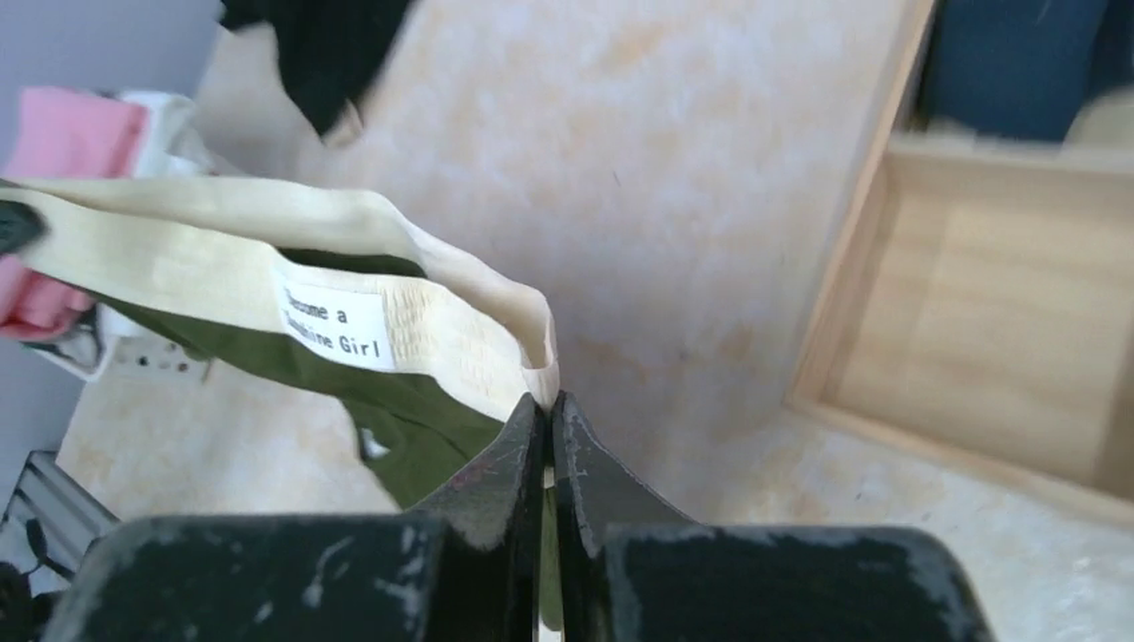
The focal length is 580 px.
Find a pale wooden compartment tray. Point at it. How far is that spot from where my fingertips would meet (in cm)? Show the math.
Where the fingertips would meet: at (552, 405), depth ≈ 14.9 cm
Pale wooden compartment tray: at (966, 364), depth ≈ 23.8 cm
Ahead = object depth − fingertip depth = 23.8 − 14.9 = 8.9 cm
Right of the fingertips ≈ 16.9 cm
Down from the fingertips ≈ -0.4 cm
Distance = √(ahead² + right² + down²) = √(8.9² + 16.9² + (-0.4)²) = 19.1 cm
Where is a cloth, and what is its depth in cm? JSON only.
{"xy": [336, 34], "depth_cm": 52.1}
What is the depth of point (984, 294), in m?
0.240
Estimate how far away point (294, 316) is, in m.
0.202
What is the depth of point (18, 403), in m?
0.623
